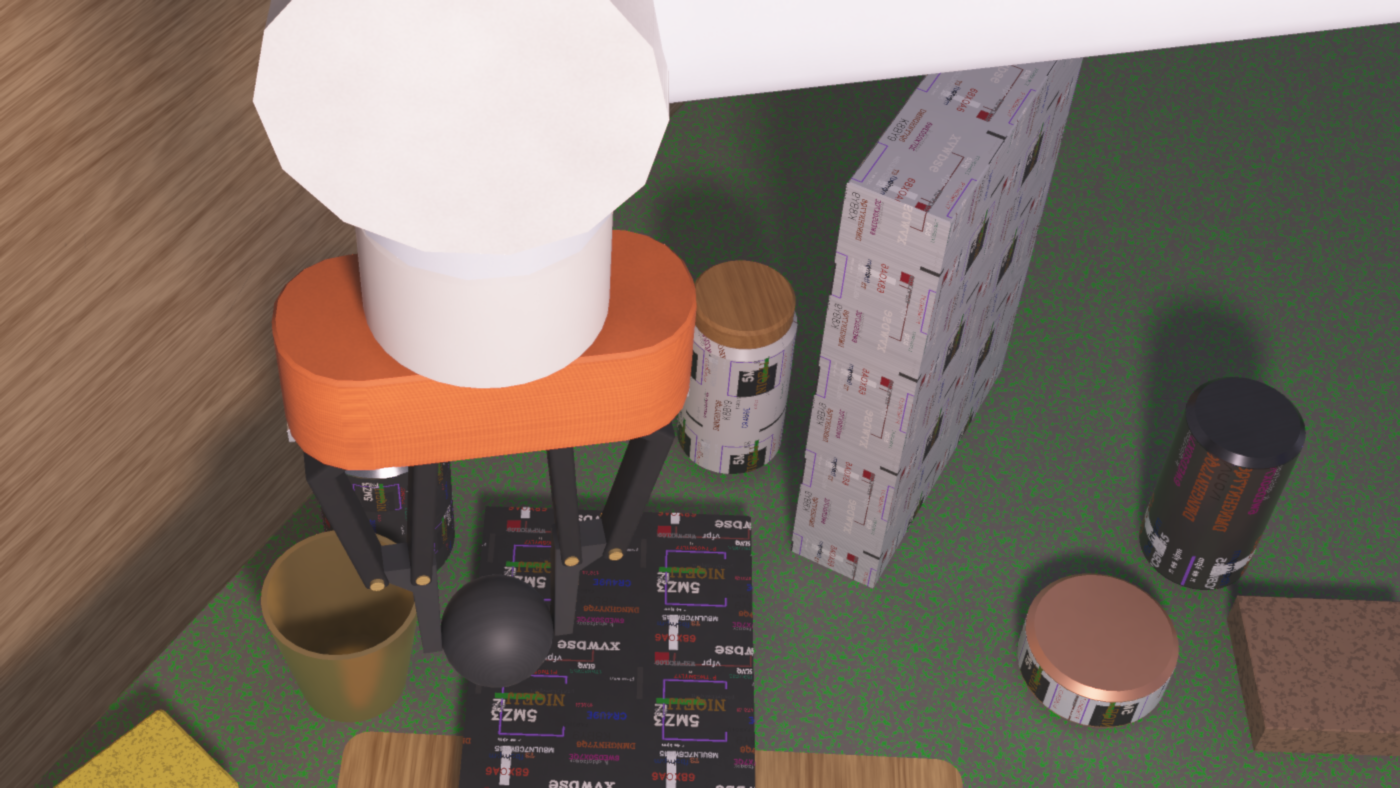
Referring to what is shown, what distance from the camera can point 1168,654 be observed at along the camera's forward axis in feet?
3.49

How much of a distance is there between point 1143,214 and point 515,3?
995 mm

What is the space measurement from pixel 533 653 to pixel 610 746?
0.36 meters

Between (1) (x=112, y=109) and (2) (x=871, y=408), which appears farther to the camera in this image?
(1) (x=112, y=109)

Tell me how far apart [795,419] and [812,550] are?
0.357ft

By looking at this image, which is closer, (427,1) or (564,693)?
(427,1)

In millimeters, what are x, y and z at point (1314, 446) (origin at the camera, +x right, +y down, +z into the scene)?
(386, 33, 1214)

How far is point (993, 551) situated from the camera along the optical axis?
1147mm

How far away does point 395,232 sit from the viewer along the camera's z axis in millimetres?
465

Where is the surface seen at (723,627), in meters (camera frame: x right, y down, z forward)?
(0.013, 0.130, 1.074)

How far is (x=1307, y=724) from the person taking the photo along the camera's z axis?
1050mm

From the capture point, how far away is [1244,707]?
1.08 metres

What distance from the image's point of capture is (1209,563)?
1112mm

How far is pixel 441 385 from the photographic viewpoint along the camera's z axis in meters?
0.54

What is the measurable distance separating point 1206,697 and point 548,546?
0.38 meters

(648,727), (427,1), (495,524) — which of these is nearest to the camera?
(427,1)

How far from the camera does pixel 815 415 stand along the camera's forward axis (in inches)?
41.06
